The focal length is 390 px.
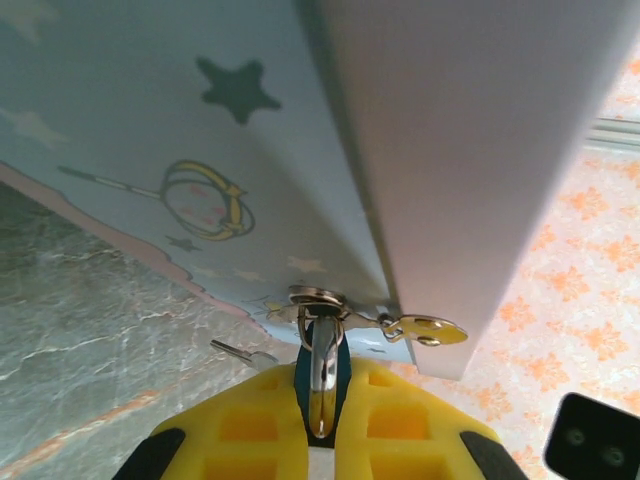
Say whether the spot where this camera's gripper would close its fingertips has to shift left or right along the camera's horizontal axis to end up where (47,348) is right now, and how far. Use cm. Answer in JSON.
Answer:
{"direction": "left", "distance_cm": 7.1}

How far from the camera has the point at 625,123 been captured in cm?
63.4

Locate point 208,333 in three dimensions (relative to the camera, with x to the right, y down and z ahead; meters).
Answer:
(-0.044, 0.038, 0.163)

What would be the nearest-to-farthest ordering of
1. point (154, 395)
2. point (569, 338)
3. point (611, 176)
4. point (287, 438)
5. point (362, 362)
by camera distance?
point (287, 438) → point (362, 362) → point (154, 395) → point (569, 338) → point (611, 176)

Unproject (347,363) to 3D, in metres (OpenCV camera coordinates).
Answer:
(0.007, 0.025, 0.080)

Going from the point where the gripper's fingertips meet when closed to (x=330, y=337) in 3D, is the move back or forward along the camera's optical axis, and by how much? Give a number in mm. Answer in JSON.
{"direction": "back", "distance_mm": 26}

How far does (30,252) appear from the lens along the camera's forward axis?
9.1 centimetres

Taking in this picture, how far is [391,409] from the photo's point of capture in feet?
0.23

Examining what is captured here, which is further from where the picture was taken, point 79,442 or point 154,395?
point 154,395

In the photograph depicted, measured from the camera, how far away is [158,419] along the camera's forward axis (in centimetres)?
14.9

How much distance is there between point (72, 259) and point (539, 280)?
2.238ft

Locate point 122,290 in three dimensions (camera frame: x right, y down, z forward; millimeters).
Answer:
(-58, 15, 118)

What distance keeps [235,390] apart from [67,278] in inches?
2.25

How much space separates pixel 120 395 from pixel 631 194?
0.77m

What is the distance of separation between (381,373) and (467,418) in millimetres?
19

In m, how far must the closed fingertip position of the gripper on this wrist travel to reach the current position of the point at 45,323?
0.07

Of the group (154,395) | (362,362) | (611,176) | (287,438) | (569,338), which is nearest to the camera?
(287,438)

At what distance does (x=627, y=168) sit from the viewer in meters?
0.64

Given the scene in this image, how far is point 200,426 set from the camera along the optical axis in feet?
0.21

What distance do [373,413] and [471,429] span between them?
0.02 m

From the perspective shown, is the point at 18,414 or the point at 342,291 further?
the point at 18,414

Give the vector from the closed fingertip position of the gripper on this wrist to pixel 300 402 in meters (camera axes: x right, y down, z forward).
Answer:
(-0.004, -0.004, -0.020)

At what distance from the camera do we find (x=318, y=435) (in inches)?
2.71

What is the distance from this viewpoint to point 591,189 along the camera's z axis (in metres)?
0.65

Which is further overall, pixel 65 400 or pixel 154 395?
pixel 154 395

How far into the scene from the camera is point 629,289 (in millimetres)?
591

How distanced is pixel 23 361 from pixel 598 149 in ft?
2.66
